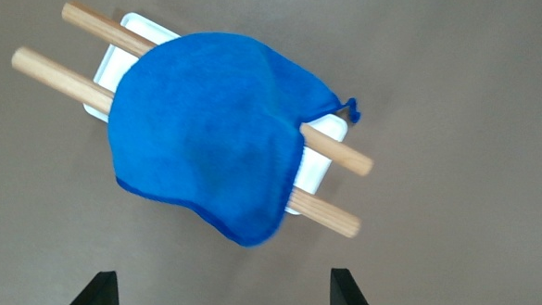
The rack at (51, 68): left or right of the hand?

Left.

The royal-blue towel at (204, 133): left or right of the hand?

Left.

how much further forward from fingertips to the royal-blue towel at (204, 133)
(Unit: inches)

1.5 in.

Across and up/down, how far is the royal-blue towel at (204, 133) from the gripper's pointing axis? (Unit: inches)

0.5 in to the left, 2.5 in up.

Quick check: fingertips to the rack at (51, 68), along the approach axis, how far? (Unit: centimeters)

6.0 cm.

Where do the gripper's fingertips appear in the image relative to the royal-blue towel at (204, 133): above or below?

Below.

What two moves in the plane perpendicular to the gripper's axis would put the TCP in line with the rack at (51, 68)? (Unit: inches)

4.3 in to the left, 4.0 in up.

